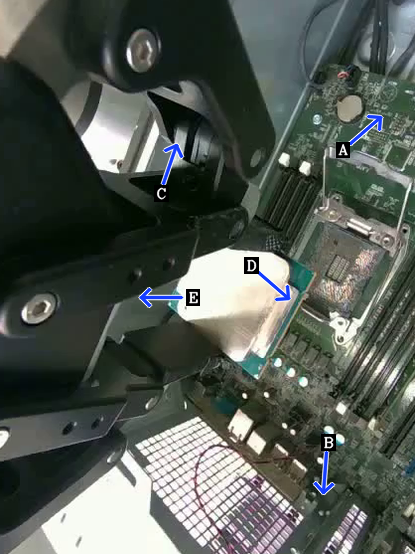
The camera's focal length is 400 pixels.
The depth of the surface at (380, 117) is 0.289 m.
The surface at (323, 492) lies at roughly 0.305 m from the camera.
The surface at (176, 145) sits 0.110 m from the camera.
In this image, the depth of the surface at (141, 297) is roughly 0.306 m.
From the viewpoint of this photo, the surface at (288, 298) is 0.143 m away.
